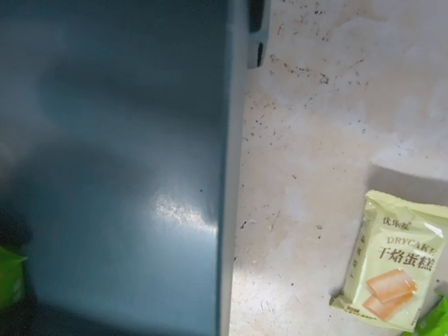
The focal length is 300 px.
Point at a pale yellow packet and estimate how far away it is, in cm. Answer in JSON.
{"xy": [397, 264], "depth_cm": 17.9}
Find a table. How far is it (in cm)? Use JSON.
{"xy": [444, 61], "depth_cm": 16.5}
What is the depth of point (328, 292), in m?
0.206
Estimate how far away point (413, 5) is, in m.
0.162
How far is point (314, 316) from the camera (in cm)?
21.1
